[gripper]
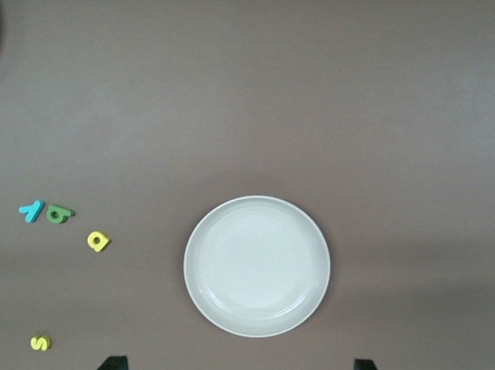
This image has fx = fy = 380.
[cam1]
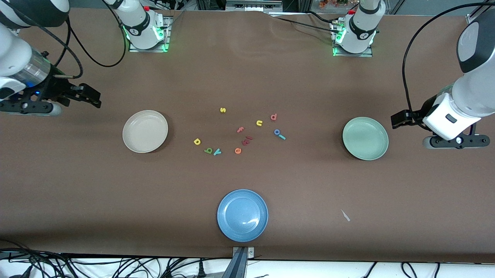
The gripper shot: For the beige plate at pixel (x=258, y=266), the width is 200 millimeters.
